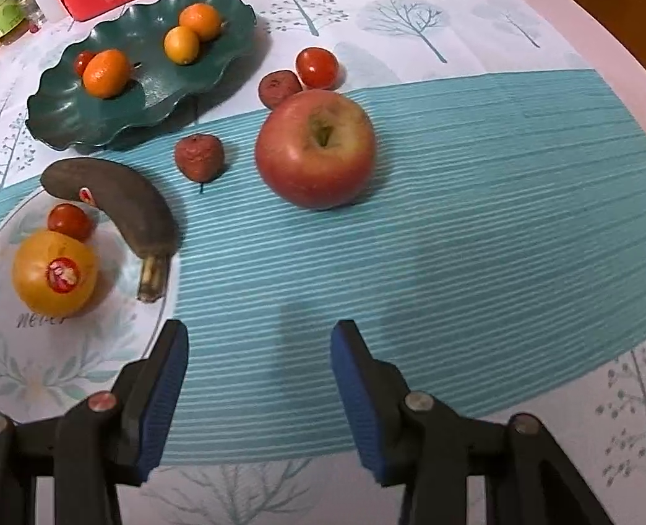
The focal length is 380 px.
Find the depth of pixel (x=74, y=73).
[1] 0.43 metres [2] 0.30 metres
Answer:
[2] 0.30 metres
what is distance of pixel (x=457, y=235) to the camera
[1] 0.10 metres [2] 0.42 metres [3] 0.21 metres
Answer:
[3] 0.21 metres
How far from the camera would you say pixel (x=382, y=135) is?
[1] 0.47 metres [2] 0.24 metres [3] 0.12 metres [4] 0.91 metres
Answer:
[2] 0.24 metres
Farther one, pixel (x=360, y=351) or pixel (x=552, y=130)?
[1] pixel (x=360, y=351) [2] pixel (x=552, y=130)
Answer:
[2] pixel (x=552, y=130)
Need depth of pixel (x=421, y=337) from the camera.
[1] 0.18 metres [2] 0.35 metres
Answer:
[1] 0.18 metres
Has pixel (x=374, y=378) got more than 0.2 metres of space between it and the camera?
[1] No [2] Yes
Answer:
[1] No
